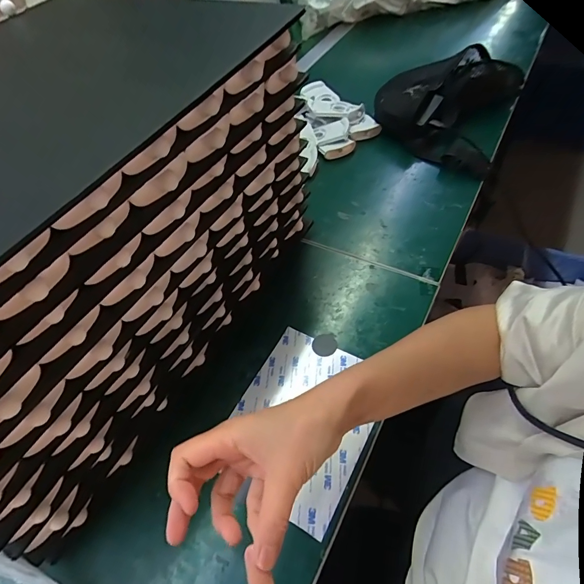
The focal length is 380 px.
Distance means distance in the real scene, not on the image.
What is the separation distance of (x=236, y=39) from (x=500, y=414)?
0.504 metres

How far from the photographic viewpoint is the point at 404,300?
1.566 feet

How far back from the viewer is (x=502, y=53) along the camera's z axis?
35.47 inches

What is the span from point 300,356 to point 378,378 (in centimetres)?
14.6

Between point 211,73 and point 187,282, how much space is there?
29.2cm

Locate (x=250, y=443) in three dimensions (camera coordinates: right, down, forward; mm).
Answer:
(-29, 105, 262)

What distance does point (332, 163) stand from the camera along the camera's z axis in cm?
67.5

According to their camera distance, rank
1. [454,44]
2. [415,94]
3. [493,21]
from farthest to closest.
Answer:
[454,44]
[493,21]
[415,94]

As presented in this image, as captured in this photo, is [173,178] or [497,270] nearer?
[173,178]

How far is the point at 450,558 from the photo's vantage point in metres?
0.395

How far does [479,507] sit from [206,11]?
609mm

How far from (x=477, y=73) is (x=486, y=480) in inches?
27.94

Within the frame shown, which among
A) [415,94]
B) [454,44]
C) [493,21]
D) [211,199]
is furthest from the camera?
[454,44]

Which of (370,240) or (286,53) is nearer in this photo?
(286,53)

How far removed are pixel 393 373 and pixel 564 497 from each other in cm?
14.2

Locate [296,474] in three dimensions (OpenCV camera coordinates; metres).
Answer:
(0.003, 0.122, 0.253)

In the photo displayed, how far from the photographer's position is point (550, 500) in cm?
27.6

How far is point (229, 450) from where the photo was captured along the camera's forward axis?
10.53 inches

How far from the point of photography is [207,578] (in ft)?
1.054

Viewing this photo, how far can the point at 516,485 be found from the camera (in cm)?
38.3

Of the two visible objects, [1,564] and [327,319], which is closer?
[1,564]

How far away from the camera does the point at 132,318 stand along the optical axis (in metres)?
0.319

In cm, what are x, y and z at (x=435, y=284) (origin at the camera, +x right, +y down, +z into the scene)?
(18.5, -1.0, 48.6)
